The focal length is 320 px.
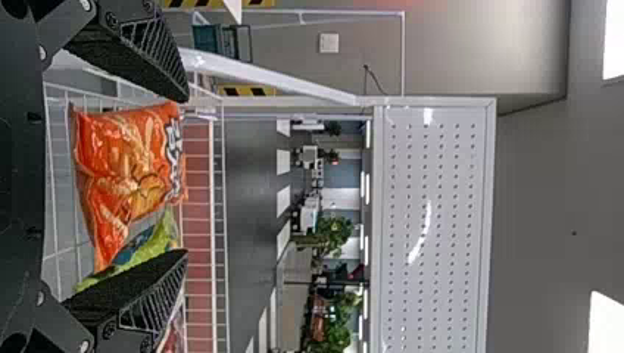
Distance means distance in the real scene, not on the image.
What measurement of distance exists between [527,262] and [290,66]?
228.8 cm

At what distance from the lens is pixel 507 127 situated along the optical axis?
2.717 meters

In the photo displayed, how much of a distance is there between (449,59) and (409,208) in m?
1.895

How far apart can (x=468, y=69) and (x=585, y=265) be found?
4.489ft

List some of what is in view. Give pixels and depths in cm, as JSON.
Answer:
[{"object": "orange bag", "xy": [128, 174], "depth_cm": 32.6}]

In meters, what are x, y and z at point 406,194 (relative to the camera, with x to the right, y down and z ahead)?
(0.153, 0.032, 0.514)

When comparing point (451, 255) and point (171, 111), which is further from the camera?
point (451, 255)

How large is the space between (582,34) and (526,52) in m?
0.287

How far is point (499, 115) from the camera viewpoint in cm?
281.5

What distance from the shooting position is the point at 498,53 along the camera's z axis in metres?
2.036

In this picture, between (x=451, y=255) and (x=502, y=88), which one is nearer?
(x=451, y=255)

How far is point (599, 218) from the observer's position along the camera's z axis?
69.47 inches

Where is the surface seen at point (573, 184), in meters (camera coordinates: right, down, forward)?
(1.618, 0.058, 1.955)

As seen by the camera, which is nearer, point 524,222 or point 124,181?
point 124,181

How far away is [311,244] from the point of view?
8.682 meters

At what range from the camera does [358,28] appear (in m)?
2.092

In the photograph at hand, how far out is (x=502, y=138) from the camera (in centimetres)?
278.7

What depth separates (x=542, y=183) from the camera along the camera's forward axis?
2.242 metres
